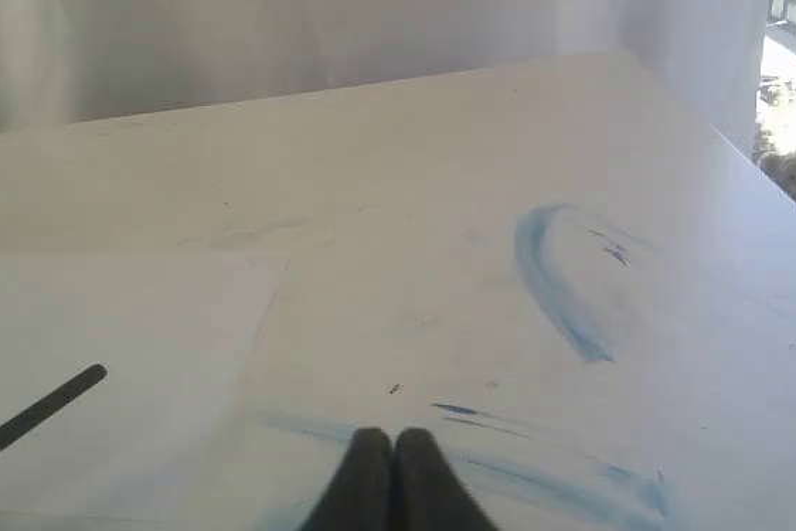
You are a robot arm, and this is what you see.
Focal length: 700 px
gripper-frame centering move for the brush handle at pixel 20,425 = left by 16.2 cm / down by 9.3 cm
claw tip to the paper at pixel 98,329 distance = 35.1 cm
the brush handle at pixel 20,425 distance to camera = 32.0 cm
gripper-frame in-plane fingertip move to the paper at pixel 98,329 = left by 16.9 cm / down by 9.3 cm
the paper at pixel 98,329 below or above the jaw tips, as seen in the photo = above
